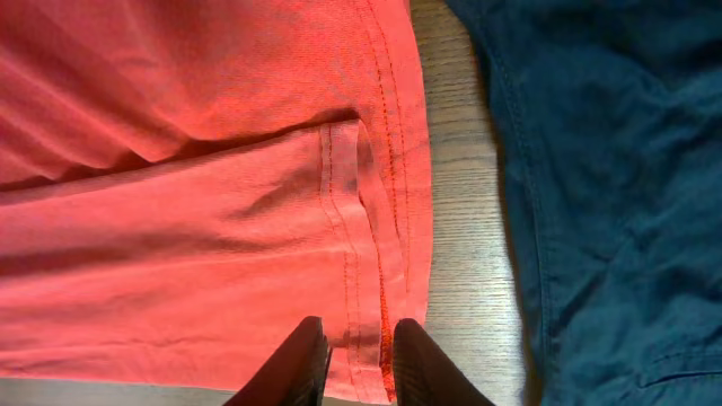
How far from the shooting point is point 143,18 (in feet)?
0.508

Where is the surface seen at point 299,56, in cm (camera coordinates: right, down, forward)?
(-2.5, -6.2, 15.5)

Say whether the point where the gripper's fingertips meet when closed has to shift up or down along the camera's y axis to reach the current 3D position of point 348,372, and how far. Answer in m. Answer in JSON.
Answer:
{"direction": "down", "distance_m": 0.065}

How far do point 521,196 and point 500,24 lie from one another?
72 millimetres

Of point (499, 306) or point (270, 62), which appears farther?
point (499, 306)

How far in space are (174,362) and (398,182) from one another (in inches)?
7.55

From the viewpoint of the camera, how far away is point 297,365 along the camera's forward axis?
66 millimetres

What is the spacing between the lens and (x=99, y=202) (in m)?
0.195

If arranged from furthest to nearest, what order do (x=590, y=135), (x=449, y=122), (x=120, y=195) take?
(x=120, y=195)
(x=449, y=122)
(x=590, y=135)

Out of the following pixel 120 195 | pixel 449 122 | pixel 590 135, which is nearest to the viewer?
pixel 590 135

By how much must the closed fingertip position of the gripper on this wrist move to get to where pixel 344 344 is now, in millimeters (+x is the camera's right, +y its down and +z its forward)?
(-7, 48, 116)

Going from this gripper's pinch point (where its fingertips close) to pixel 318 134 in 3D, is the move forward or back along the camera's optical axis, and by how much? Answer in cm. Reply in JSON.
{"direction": "forward", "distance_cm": 7.4}

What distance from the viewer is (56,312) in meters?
0.236

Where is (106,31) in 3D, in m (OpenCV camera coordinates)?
(-0.111, -0.076, 0.161)

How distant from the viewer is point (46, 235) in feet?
0.686

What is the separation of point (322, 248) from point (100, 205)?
0.401 ft

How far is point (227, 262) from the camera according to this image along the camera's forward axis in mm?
203

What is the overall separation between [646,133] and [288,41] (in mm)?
149

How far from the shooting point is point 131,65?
165mm

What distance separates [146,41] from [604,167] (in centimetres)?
20.1

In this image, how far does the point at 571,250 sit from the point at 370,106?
0.108 m

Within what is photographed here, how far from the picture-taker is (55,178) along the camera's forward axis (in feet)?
0.641

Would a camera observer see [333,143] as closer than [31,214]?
Yes

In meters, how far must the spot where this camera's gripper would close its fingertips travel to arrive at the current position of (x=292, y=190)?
0.098

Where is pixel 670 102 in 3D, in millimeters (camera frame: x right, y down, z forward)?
(120, -38, 138)

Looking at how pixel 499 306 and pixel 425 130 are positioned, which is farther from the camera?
pixel 499 306

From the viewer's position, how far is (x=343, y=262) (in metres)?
0.195
